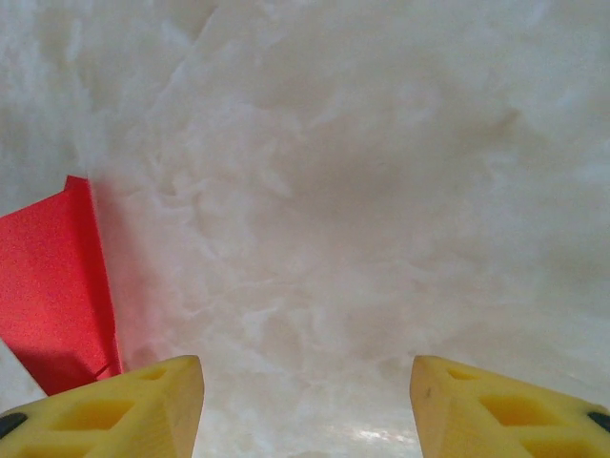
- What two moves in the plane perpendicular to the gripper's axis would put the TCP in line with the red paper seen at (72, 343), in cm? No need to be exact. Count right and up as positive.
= (-15, -9)
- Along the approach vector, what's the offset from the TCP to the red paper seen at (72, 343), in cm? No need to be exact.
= 11
